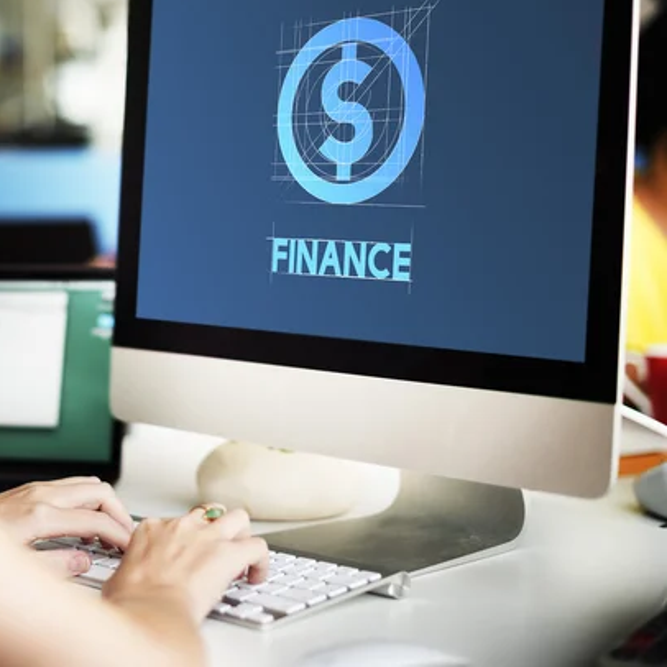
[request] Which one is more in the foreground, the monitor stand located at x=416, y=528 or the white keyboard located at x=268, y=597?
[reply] the white keyboard
